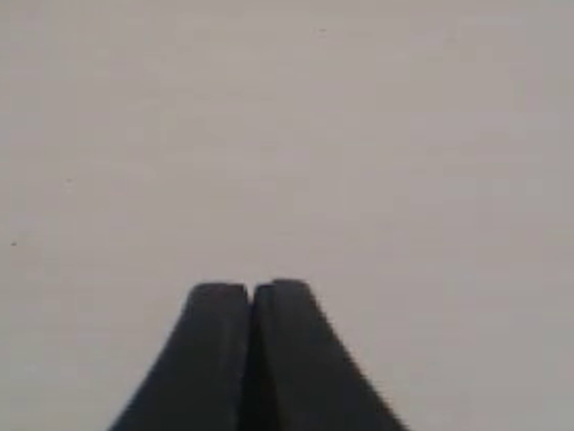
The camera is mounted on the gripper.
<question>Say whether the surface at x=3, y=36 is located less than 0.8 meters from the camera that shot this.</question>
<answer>yep</answer>
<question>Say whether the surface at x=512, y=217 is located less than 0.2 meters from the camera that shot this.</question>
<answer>nope</answer>
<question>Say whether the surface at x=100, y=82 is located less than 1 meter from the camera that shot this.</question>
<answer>yep</answer>
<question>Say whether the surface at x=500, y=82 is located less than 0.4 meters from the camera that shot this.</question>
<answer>nope</answer>
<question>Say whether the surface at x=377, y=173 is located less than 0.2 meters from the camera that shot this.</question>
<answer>nope</answer>
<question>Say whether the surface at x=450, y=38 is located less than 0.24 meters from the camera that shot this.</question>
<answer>nope</answer>
